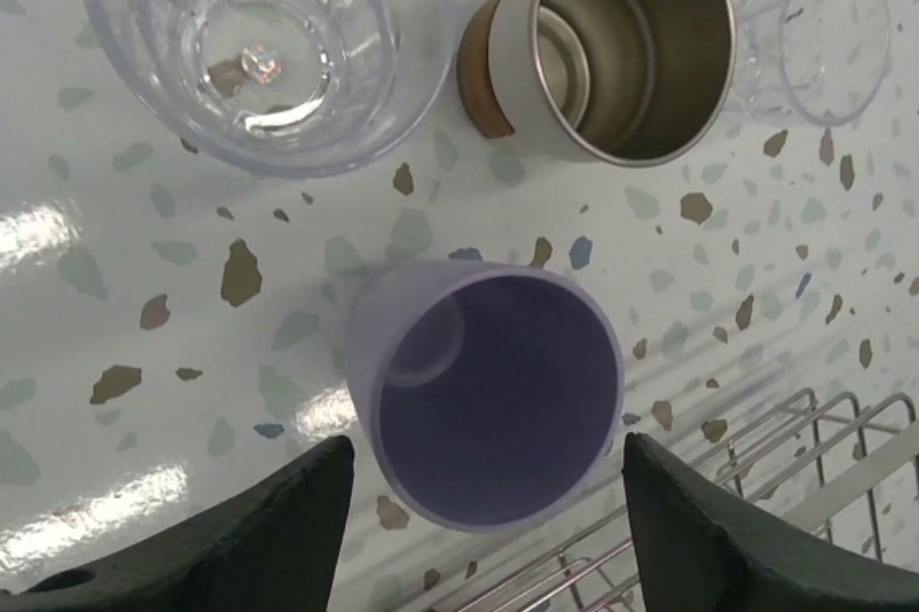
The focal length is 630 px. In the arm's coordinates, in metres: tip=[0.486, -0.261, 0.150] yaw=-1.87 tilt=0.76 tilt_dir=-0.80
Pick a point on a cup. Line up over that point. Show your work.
Cup: pixel (487, 376)
Going straight down, the gripper lands at: (374, 341)
Offset right in the image ~ 0.037 m
Offset up in the image ~ -0.012 m
Image right, in the arm's axes = (cos(yaw), sin(yaw)) = (cos(-1.87), sin(-1.87)) = (-0.295, -0.956)
Image up, in the arm's axes = (-sin(yaw), cos(yaw)) = (0.956, -0.295)
Move = offset right * image right + offset up * image up = 0.037 * (-0.295, -0.956) + (-0.012) * (0.956, -0.295) = (-0.022, -0.032) m
New position = tip + move = (0.486, -0.261) + (-0.022, -0.032) = (0.464, -0.293) m
Distance to move = sqrt((-0.022)**2 + (-0.032)**2) = 0.039 m
Already lined up (within 0.02 m)? 0.039 >= 0.02, so no
